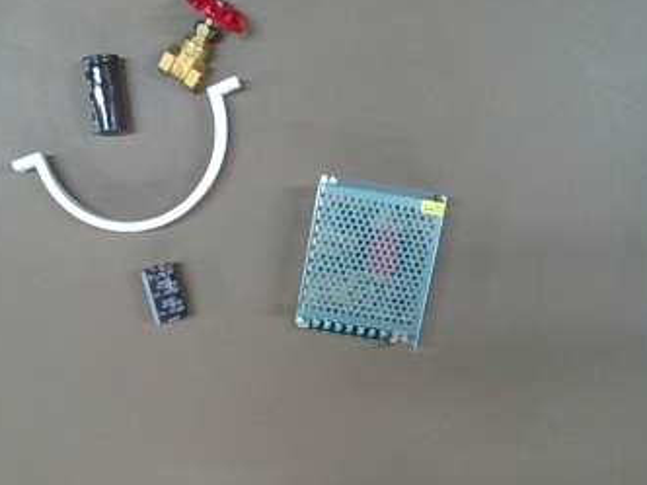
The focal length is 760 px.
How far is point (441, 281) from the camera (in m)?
0.645
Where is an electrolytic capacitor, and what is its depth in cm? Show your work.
Location: (104, 69)
Opposite edges: (101, 55), (113, 132)
Apparent size = sqrt((113 - 101)^2 + (132 - 55)^2) = 78 px
True size: about 6.2 cm
Distance = focal length * true size / apparent size = 760 * 6.2 / 78 = 60.4 cm
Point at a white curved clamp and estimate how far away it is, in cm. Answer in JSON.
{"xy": [30, 164], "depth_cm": 61.9}
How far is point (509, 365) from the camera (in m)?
0.655
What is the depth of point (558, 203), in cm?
63.0
